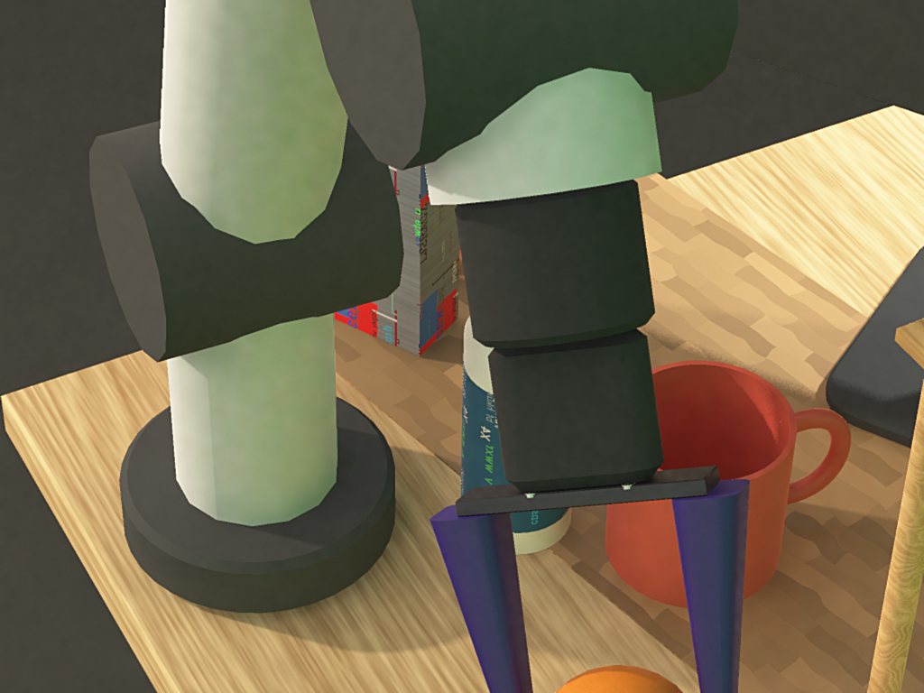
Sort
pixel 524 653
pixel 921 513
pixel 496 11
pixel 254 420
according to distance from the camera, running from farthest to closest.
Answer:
pixel 254 420 > pixel 921 513 > pixel 524 653 > pixel 496 11

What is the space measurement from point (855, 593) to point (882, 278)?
244 mm

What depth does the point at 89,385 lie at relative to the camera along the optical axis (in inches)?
54.01

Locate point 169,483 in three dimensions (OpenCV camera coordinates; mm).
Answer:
(-143, 67, 1268)

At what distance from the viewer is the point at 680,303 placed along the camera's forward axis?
1427 millimetres

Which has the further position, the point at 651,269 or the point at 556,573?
the point at 651,269

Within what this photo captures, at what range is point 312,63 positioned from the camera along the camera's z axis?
1033 millimetres

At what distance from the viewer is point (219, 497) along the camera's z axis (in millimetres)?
1239

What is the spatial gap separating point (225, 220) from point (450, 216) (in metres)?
0.264

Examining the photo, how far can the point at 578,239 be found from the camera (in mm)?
847

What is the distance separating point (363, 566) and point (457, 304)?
0.654 feet

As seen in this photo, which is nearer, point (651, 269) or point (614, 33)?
point (614, 33)

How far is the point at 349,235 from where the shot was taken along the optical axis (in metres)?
1.140

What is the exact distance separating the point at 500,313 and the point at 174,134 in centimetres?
28.0

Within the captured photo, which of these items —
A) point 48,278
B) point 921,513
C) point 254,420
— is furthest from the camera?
point 48,278

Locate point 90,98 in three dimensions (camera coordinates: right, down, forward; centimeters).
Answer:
(-39.6, -26.4, 277.0)

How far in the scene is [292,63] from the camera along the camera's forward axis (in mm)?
1029

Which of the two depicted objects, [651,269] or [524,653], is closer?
[524,653]

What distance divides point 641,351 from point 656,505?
1.182 ft

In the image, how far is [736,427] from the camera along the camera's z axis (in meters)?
1.284

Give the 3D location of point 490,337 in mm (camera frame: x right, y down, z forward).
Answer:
(9, -3, 863)

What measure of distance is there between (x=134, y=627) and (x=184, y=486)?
0.235ft

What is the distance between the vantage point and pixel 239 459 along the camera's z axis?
1.219 m
